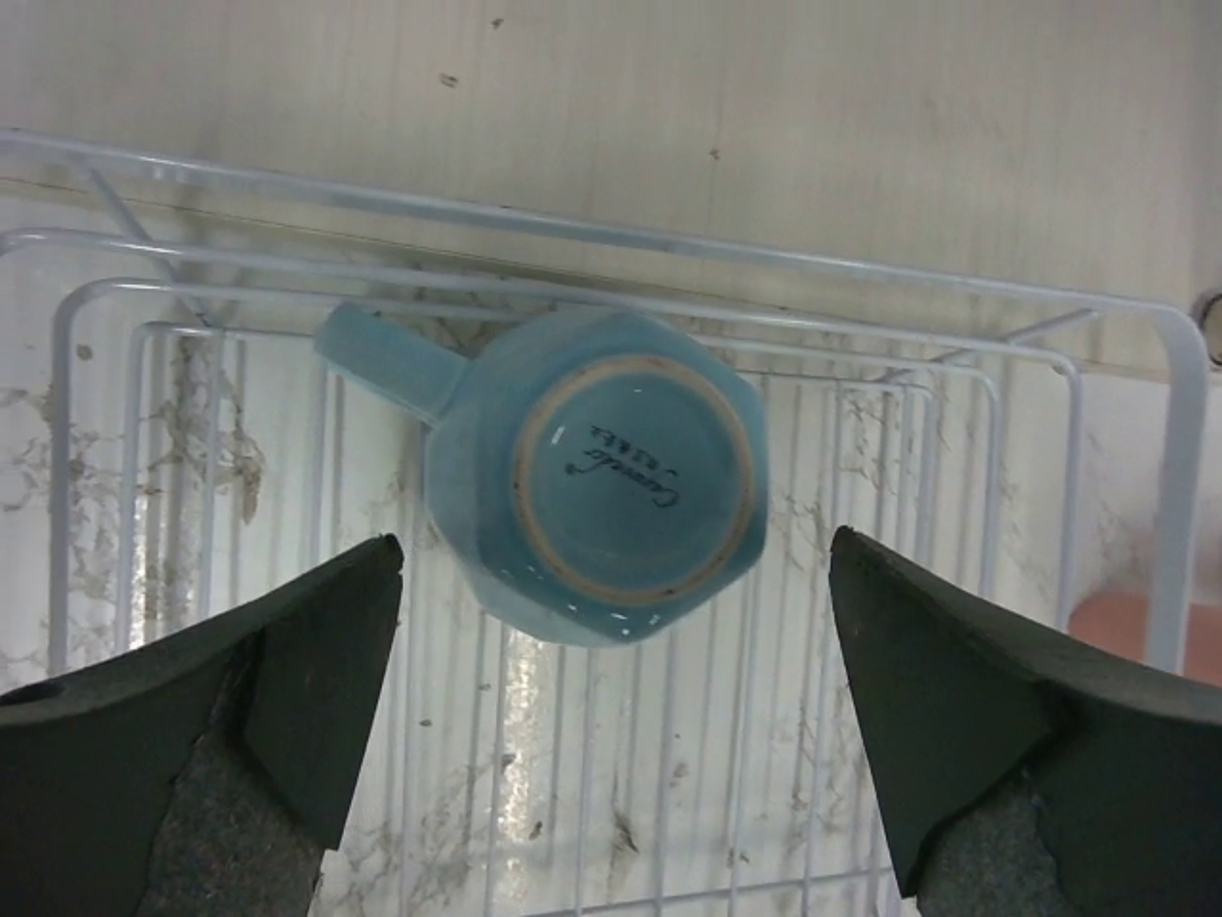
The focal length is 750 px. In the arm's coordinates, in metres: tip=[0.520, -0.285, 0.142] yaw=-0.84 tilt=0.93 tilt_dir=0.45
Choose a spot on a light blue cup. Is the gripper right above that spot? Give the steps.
Light blue cup: at (596, 457)
Where the gripper would land: (613, 554)
Error right in the picture ≈ -0.006 m
Error up in the picture ≈ 0.019 m
Picture right, in the arm's axes = (cos(yaw), sin(yaw)) = (cos(-0.84), sin(-0.84)) = (0.667, -0.745)
Picture up, in the arm's axes = (-sin(yaw), cos(yaw)) = (0.745, 0.667)
Move = error right × picture right + error up × picture up = -0.006 × (0.667, -0.745) + 0.019 × (0.745, 0.667) = (0.010, 0.017) m
Goal = tip + move = (0.520, -0.285) + (0.010, 0.017) = (0.530, -0.268) m
Length of the move = √(0.010² + 0.017²) = 0.01972 m
Lined up (within 0.02 m)? 0.01972 < 0.02, so yes
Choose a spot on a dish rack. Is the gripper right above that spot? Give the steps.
Dish rack: at (680, 772)
Where the gripper would land: (613, 554)
Error right in the picture ≈ 0.071 m
Error up in the picture ≈ -0.104 m
Picture right, in the arm's axes = (cos(yaw), sin(yaw)) = (cos(-0.84), sin(-0.84)) = (0.667, -0.745)
Picture up, in the arm's axes = (-sin(yaw), cos(yaw)) = (0.745, 0.667)
Move = error right × picture right + error up × picture up = 0.071 × (0.667, -0.745) + (-0.104) × (0.745, 0.667) = (-0.030, -0.122) m
Goal = tip + move = (0.520, -0.285) + (-0.030, -0.122) = (0.490, -0.407) m
Length of the move = √((-0.030)² + (-0.122)²) = 0.126 m
Lined up (within 0.02 m)? 0.126 ≥ 0.02, so no
